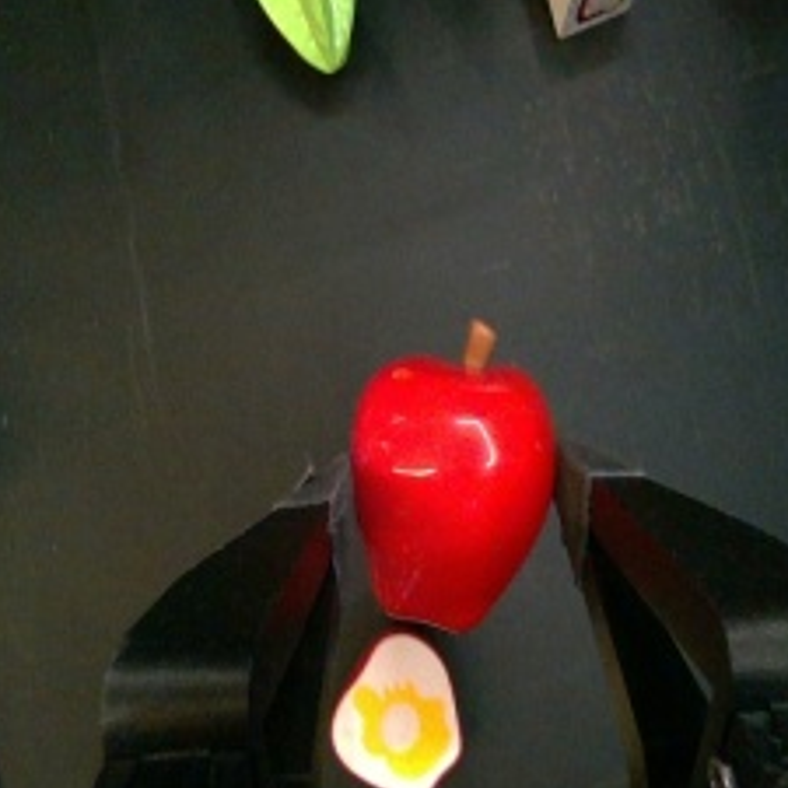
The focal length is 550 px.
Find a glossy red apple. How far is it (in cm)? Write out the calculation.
Pixel: (457, 488)
Edges: (351, 476), (555, 476)
Apparent size = 555 − 351 = 204 px
Actual size ≈ 4.8 cm
Depth = focal length × actual size ÷ apparent size = 550 × 4.8 ÷ 204 = 12.9 cm
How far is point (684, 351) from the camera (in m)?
0.277
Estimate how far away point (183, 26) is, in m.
0.303
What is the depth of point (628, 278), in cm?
28.0
